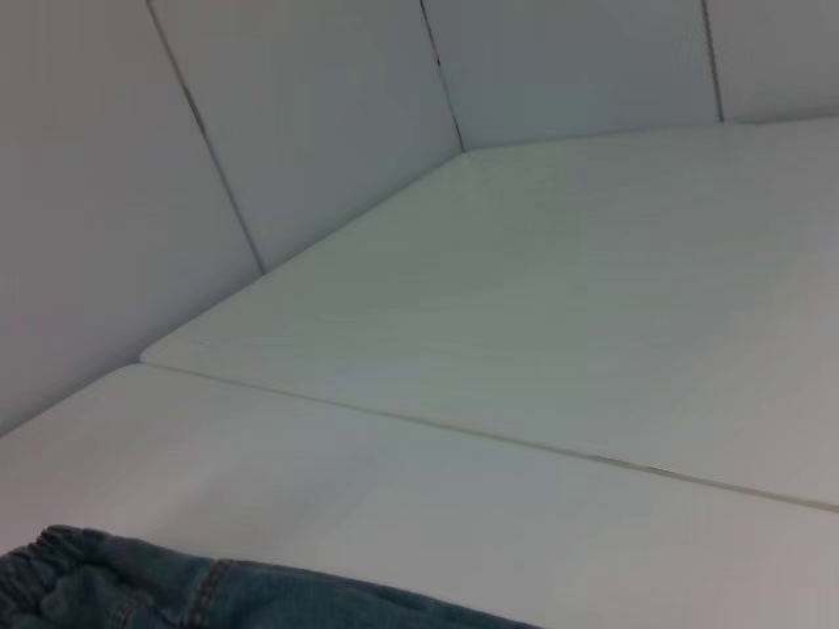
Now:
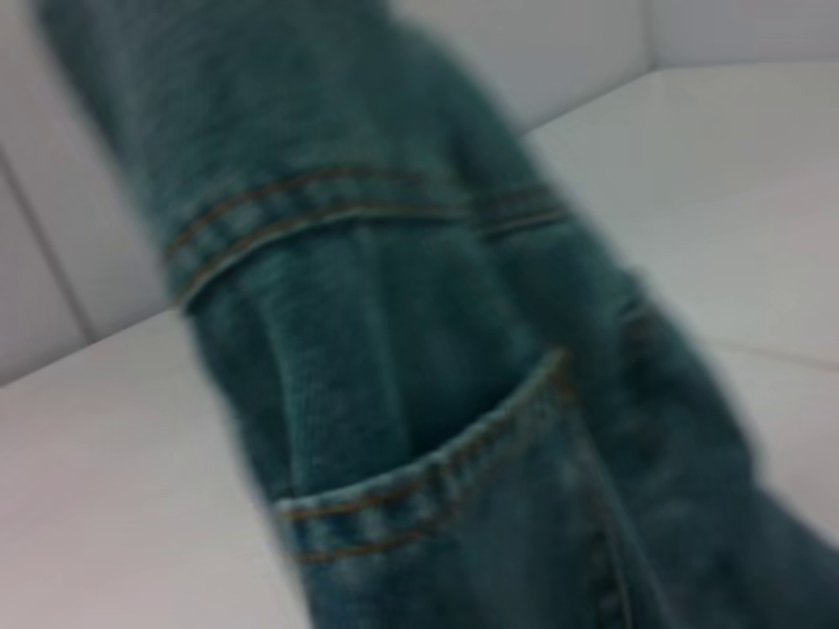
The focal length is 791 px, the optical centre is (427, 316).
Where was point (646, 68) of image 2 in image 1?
[451, 153]
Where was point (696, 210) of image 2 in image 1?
[454, 299]
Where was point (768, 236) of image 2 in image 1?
[498, 322]
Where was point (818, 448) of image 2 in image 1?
[477, 513]
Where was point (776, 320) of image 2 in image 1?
[482, 401]
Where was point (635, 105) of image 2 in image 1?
[436, 191]
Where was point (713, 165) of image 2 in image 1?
[478, 253]
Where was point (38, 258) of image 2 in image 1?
out of view
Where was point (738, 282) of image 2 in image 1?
[466, 368]
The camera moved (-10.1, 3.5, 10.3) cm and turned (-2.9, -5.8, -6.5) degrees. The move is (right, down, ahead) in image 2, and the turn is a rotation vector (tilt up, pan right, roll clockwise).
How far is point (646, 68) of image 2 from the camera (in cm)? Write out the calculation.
In image 1: (451, 153)
Lens distortion: small
With the camera's turn undone = (451, 153) rotated by (2.9, 5.8, 6.5) degrees = (553, 118)
Shift in x = 553 − 646 = -93 px
Pixels from centre = 553 − 427 = 126 px
Depth = (focal length × move right − pixels from centre × move ahead) / shift = (791 × (-10.1) − 126 × 10.3) / (-93) = (-7989.1 − 1297.8) / (-93) = -9286.9 / (-93) = 99.9 cm
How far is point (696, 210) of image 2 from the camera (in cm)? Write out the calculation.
In image 1: (454, 299)
Lens distortion: small
With the camera's turn undone = (454, 299) rotated by (2.9, 5.8, 6.5) degrees = (539, 266)
Shift in x = 539 − 696 = -157 px
Pixels from centre = 539 − 427 = 112 px
Depth = (focal length × move right − pixels from centre × move ahead) / shift = (791 × (-10.1) − 112 × 10.3) / (-157) = (-7989.1 − 1153.6) / (-157) = -9142.7 / (-157) = 58.2 cm
